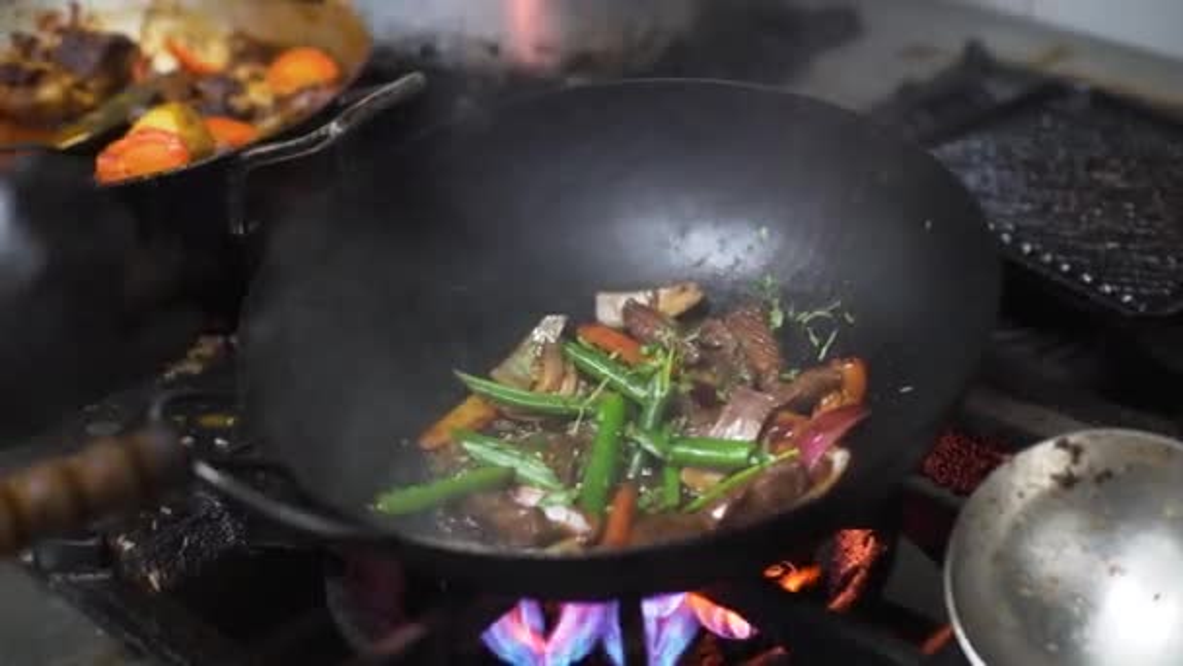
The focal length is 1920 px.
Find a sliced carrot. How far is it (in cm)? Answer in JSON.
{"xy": [141, 154], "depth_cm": 96.1}
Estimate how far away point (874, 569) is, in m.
0.838
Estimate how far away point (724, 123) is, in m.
0.946
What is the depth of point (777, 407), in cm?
84.4
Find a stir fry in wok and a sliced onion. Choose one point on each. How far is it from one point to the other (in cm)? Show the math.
Stir fry in wok: at (637, 431), depth ≈ 84.3 cm
Sliced onion: at (553, 511), depth ≈ 81.0 cm
Difference across the image ≈ 4.8 cm
Depth difference = 84.3 − 81.0 = 3.3 cm
Distance = √(difference across the image² + depth difference²) = √(4.8² + 3.3²) = 5.8 cm
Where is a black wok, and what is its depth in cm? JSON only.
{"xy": [588, 234], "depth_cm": 96.6}
